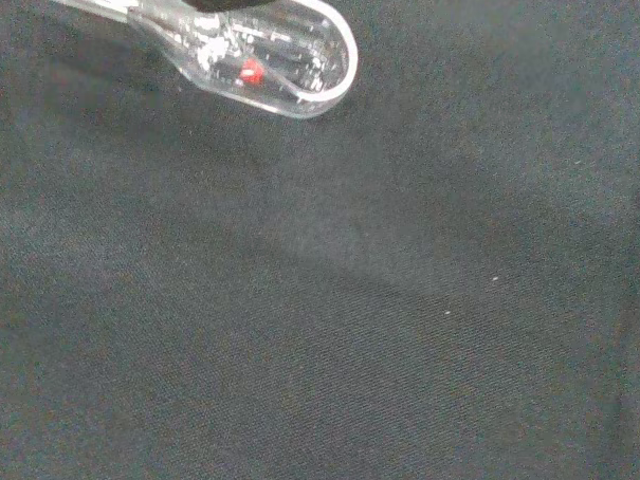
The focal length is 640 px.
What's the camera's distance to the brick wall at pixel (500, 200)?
This image doesn't seem to have a brick wall in it.
what is distance between the surface at (248, 330) and the surface at (158, 81)
8.6 cm
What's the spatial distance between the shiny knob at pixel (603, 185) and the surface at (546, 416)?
I can't spot any shiny knob.
Please estimate how far the surface at (290, 353) lies from the surface at (472, 388).
5.5 cm
